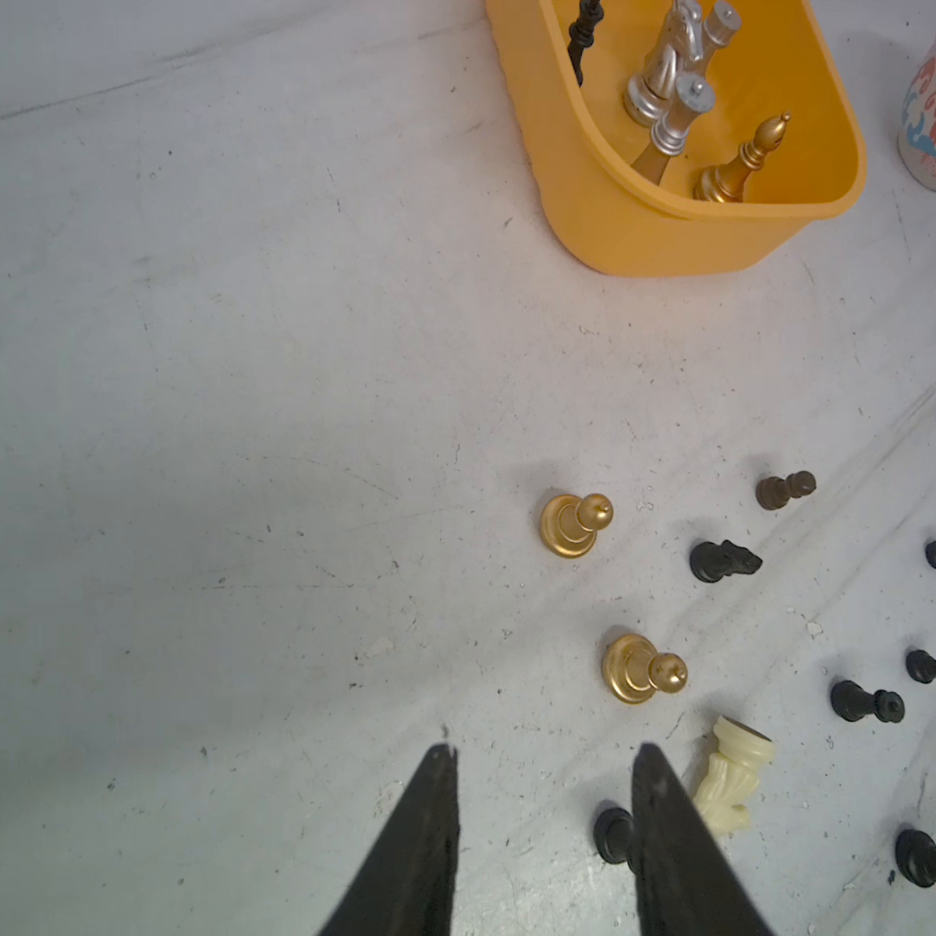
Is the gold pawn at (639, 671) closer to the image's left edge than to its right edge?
no
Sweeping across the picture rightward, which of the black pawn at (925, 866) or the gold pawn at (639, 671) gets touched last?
the black pawn
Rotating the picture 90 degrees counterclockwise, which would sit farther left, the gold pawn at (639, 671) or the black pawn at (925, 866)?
the gold pawn
